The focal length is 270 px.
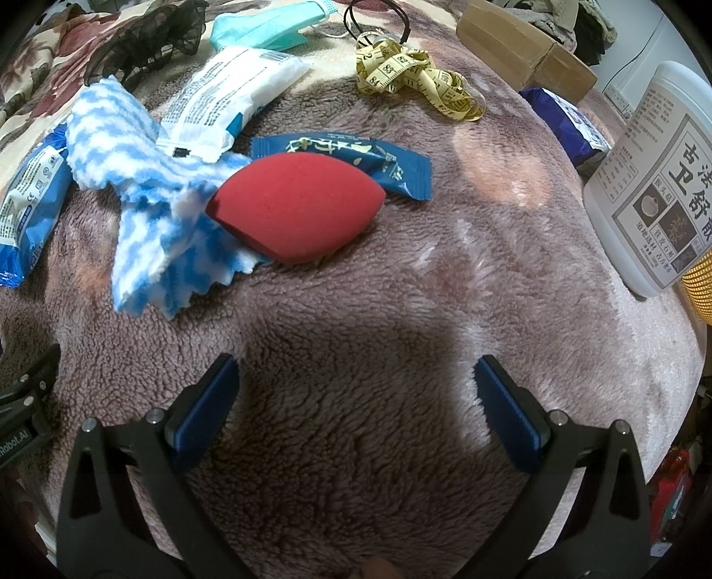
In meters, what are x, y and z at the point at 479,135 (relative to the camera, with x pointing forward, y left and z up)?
(0.123, -0.071, 0.082)

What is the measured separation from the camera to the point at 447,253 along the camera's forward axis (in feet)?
0.30

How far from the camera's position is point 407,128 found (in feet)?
0.40

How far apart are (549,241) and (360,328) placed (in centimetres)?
9.4

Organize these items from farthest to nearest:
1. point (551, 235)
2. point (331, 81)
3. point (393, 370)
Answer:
point (331, 81)
point (551, 235)
point (393, 370)

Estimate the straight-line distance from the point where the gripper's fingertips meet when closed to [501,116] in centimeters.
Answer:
17.3

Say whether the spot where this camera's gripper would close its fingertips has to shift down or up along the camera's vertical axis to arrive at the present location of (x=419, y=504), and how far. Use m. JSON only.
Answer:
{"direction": "down", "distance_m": 0.029}

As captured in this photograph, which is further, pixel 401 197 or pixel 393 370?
pixel 401 197

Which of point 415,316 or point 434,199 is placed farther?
point 434,199

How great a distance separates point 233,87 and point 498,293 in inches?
5.78

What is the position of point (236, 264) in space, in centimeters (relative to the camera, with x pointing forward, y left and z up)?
(8.8, 3.9, 0.7)

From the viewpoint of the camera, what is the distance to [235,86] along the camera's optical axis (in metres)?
0.10

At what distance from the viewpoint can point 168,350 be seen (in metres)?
0.07

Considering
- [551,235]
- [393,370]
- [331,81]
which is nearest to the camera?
[393,370]

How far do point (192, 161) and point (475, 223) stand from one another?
0.378ft

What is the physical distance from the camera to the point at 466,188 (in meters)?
0.11

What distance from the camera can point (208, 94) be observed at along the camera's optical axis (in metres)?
0.10

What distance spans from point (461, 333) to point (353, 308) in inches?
1.44

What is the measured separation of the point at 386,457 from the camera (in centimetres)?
6.7

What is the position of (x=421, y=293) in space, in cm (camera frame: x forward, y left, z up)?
(8.6, -2.3, -0.3)

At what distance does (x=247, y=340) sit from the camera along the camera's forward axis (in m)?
0.08

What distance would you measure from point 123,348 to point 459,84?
19.4 centimetres

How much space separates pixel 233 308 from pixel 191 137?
0.254 feet

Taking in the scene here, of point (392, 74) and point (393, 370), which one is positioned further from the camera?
point (392, 74)

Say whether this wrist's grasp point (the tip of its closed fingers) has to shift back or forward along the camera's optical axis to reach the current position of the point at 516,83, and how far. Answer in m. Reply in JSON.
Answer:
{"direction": "forward", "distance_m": 0.044}

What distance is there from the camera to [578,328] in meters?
0.09

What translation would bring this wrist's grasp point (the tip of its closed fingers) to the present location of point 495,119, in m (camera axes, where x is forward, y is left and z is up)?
(0.000, -0.088, 0.138)
